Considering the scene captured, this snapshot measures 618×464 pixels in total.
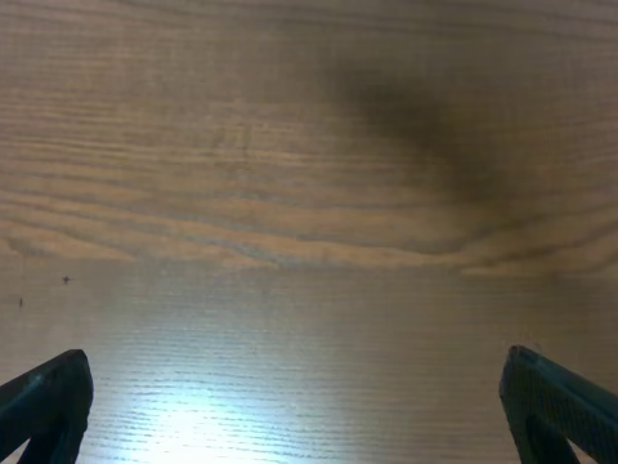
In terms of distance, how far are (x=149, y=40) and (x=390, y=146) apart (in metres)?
0.213

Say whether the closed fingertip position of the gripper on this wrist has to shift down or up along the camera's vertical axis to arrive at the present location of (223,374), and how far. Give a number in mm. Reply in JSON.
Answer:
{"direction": "down", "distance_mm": 72}

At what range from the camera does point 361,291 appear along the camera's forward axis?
0.319 metres

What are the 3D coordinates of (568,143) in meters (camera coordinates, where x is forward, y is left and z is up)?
(0.335, -0.204, 0.070)

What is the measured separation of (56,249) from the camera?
1.030 feet

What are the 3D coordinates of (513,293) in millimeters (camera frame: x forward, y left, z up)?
(322, -154, -46)

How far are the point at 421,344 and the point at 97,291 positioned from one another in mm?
249

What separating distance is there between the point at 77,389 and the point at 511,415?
96 millimetres

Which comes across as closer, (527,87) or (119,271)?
(119,271)

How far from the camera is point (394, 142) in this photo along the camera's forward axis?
0.331 metres

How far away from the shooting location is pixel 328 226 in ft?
1.058

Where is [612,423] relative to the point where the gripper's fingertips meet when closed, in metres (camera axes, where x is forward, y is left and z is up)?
(-0.029, -0.051, 0.005)

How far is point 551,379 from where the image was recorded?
0.080m

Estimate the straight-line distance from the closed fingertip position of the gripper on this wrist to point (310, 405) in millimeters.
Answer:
234

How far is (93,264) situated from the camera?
314 millimetres

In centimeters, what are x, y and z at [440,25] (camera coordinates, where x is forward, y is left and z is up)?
(34.1, -10.7, 16.8)

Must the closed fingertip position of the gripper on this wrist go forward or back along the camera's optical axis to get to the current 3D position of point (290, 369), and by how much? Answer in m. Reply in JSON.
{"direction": "forward", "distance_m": 0.216}

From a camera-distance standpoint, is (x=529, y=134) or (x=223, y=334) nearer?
(x=223, y=334)

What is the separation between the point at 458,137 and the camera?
1.092ft

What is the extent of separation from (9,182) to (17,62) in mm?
99

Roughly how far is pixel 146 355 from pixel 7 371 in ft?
0.349

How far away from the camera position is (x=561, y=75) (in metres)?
0.340

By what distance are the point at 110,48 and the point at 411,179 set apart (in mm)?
265

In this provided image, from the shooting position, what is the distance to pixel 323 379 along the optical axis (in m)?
0.311

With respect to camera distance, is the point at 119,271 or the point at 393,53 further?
the point at 393,53
